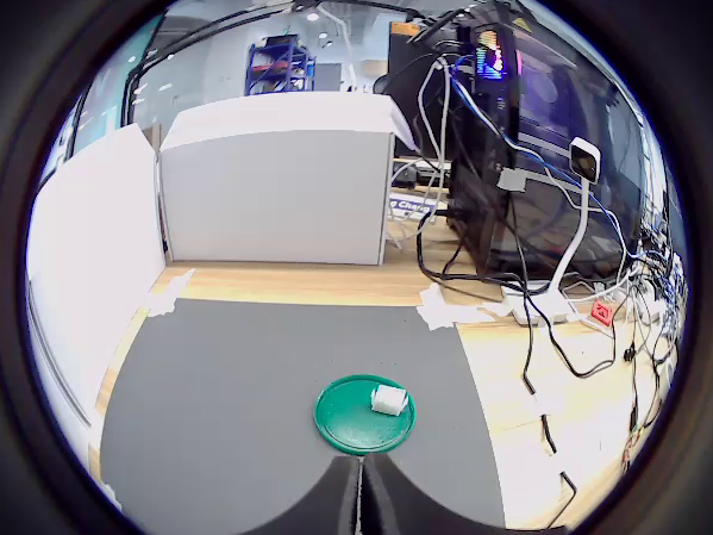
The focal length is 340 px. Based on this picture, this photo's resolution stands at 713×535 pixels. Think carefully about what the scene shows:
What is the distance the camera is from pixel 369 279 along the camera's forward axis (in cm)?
45.0

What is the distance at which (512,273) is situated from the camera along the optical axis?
0.442 m

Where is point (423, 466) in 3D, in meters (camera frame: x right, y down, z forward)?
(0.053, 0.156, 0.215)

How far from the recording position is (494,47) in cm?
29.6

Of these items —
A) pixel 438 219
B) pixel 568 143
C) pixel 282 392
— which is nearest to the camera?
pixel 282 392

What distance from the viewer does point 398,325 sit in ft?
1.215

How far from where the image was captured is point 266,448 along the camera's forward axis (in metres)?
0.225

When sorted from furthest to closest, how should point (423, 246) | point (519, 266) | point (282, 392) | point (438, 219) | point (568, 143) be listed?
point (438, 219) > point (423, 246) > point (519, 266) > point (568, 143) > point (282, 392)

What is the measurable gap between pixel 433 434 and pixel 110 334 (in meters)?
0.379

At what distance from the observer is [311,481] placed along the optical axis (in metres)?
0.201

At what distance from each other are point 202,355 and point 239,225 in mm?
204

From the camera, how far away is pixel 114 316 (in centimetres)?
29.9

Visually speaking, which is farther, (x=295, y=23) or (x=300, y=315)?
(x=295, y=23)

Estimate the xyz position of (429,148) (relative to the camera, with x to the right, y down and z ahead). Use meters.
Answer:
(0.116, -0.192, 0.500)

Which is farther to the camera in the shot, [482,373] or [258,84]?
[258,84]

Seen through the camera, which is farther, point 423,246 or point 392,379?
point 423,246

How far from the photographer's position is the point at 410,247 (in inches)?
21.15

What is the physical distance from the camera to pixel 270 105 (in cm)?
39.3

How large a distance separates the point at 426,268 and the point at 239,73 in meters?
4.240

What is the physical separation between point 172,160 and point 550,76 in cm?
55.7

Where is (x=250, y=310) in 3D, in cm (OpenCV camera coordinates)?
(-12.5, 5.0, 38.3)

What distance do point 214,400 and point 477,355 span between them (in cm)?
27.1

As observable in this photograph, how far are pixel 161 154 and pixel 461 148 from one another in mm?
469
